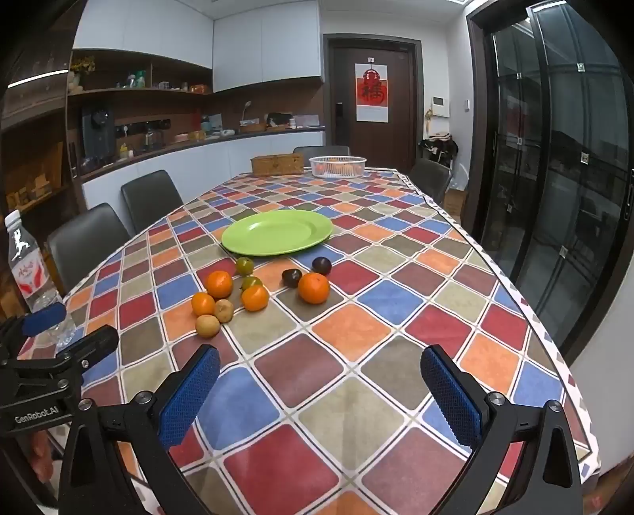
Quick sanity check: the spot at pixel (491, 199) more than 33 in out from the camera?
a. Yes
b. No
a. Yes
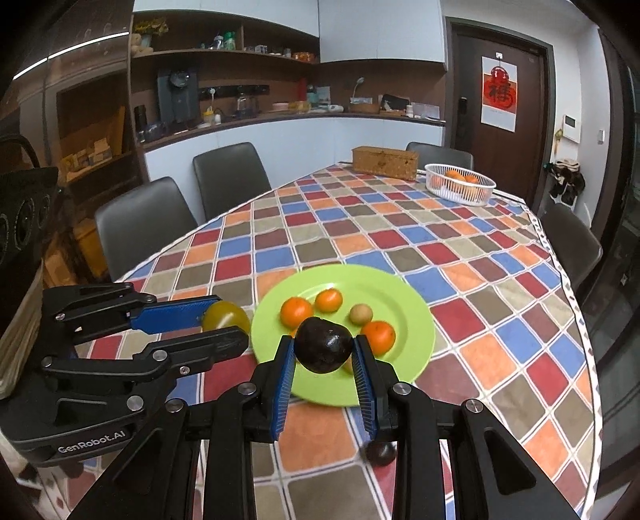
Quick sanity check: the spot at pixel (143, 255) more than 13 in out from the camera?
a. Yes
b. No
a. Yes
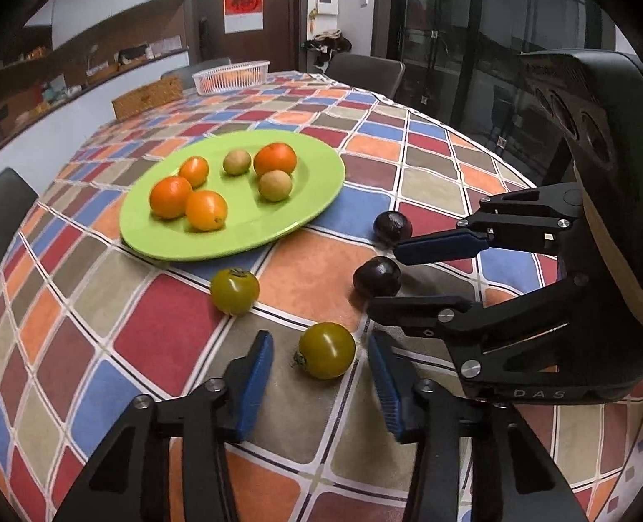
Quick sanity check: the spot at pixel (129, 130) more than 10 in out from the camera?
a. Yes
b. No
a. Yes
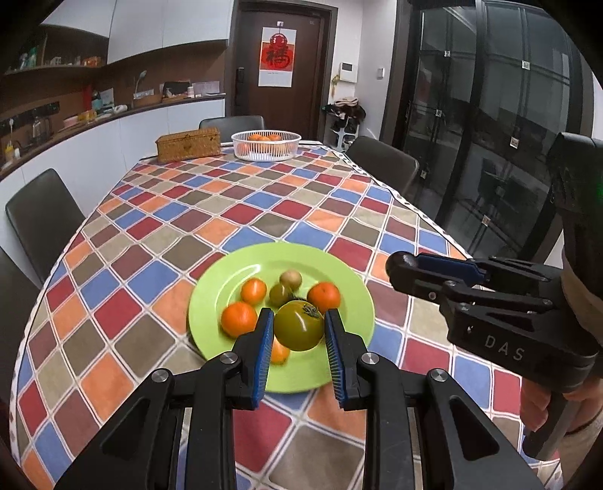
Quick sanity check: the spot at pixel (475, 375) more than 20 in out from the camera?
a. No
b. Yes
a. No
